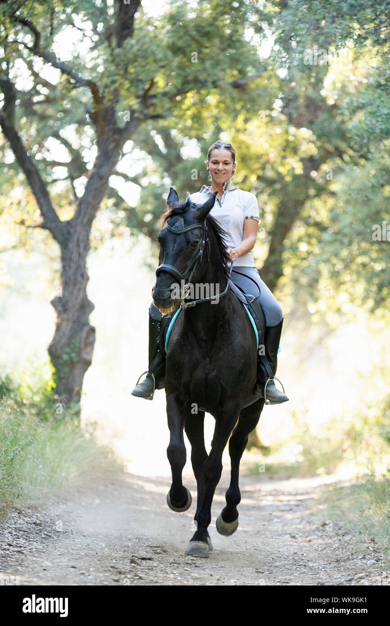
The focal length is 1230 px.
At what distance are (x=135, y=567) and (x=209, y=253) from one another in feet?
8.53

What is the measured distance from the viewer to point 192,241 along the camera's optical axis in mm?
9391

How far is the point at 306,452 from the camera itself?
27250 millimetres

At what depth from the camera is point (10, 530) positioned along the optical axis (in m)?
11.4

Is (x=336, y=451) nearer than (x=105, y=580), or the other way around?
(x=105, y=580)

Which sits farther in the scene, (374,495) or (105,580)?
(374,495)

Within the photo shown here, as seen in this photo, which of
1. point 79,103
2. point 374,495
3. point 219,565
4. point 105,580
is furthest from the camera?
point 79,103

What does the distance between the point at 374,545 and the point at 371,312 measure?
14.2 meters

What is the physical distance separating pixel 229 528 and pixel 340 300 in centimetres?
2042

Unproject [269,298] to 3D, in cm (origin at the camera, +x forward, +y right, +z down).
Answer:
(1273, 77, -15)

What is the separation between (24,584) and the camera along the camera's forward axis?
828 cm

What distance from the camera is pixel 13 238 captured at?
26875 millimetres

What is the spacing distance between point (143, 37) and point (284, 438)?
55.4 ft

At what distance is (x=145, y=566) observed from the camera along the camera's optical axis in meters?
9.83

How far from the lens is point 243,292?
1231 centimetres

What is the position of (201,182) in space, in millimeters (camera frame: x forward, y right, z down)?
(28984, 154, -3076)

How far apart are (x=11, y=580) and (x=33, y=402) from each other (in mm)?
10597

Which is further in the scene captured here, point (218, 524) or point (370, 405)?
point (370, 405)

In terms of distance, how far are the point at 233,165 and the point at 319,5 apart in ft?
15.6

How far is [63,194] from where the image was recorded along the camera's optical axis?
27672 mm

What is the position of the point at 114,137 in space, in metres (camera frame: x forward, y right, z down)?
(20.91, -1.36, -2.98)

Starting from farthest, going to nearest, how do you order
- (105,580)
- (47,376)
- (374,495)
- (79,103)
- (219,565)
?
(79,103) → (47,376) → (374,495) → (219,565) → (105,580)

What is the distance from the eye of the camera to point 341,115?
26359mm
